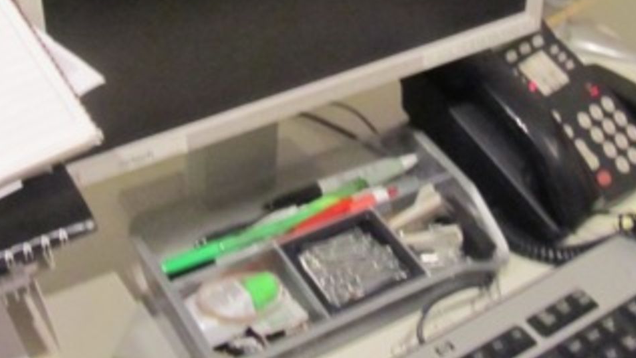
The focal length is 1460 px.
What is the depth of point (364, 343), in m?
0.900
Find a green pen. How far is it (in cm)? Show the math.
Location: (253, 231)
Opposite edges: (164, 270), (362, 185)
Size in pixels = √((362 − 164)² + (270 − 185)²) = 215 px
Actual size ≈ 13.5 cm
Distance from the camera = focal length × actual size ÷ size in pixels = 1460 × 13.5 ÷ 215 = 91.7 cm
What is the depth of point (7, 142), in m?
0.705
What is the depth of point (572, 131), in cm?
98.9
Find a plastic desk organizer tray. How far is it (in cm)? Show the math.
Location: (319, 263)
Opposite edges: (157, 312), (486, 207)
Size in pixels = √((486 − 157)² + (312 − 207)²) = 345 px
Actual size ≈ 21.7 cm
Distance from the camera = focal length × actual size ÷ size in pixels = 1460 × 21.7 ÷ 345 = 91.8 cm
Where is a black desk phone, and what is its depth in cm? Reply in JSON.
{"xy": [534, 134], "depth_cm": 96.7}
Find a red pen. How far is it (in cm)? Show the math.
Location: (354, 205)
Opposite edges: (287, 234), (416, 181)
Size in pixels = √((416 − 287)² + (234 − 181)²) = 139 px
Actual size ≈ 9.1 cm
Distance from the camera = focal length × actual size ÷ size in pixels = 1460 × 9.1 ÷ 139 = 95.6 cm
